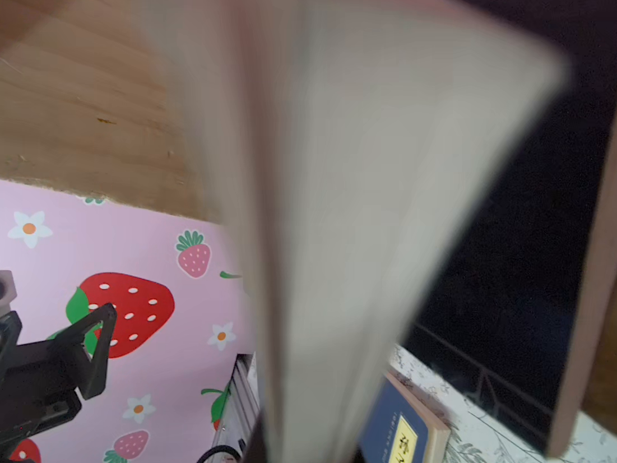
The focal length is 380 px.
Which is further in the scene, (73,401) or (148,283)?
(148,283)

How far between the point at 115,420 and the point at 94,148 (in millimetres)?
784

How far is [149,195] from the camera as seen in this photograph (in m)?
0.205

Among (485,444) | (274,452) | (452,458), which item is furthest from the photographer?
(452,458)

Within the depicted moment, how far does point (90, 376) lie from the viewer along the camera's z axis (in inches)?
12.57

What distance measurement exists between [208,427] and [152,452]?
12.3 cm

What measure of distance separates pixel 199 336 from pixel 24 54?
722 mm

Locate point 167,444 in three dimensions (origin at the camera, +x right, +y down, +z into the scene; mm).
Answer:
(-313, 434, 870)

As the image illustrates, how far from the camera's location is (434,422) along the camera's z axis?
37.6cm

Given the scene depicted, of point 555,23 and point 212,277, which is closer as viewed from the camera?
point 555,23

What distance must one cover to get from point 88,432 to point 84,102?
811mm

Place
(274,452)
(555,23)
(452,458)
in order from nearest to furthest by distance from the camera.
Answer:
(274,452) < (555,23) < (452,458)

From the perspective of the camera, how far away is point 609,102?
8.4 cm

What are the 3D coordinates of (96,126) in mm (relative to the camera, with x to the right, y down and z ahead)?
(-110, -51, 190)

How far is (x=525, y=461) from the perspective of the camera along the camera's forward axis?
0.310 metres

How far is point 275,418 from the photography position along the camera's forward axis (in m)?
0.071

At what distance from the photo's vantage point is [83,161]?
0.619 ft

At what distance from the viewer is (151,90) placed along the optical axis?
0.199 m

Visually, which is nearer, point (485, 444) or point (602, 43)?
point (602, 43)

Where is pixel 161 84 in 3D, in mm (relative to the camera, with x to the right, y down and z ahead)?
(-81, -76, 200)

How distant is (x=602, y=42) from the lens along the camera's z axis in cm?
8.5

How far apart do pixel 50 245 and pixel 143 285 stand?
172 millimetres

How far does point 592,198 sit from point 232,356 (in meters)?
0.867
